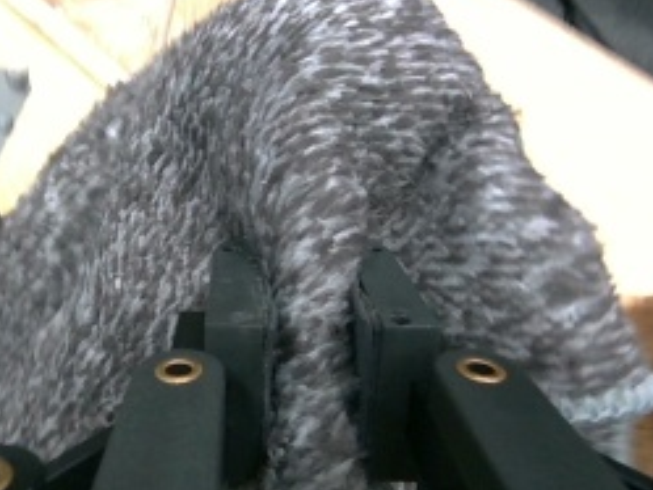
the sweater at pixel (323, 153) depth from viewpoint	9.1 cm
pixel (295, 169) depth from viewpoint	9.1 cm
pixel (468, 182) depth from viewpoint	9.9 cm
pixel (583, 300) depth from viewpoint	9.3 cm
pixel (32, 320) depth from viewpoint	10.5 cm
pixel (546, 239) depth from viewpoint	9.5 cm
